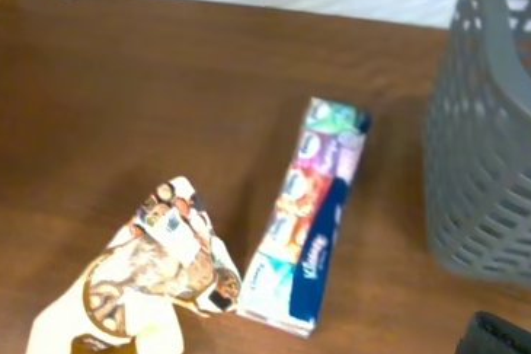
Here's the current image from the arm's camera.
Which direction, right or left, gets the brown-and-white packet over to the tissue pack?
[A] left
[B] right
[B] right
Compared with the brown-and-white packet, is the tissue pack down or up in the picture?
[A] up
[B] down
[A] up
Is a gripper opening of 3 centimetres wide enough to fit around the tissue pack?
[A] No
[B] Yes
[A] No
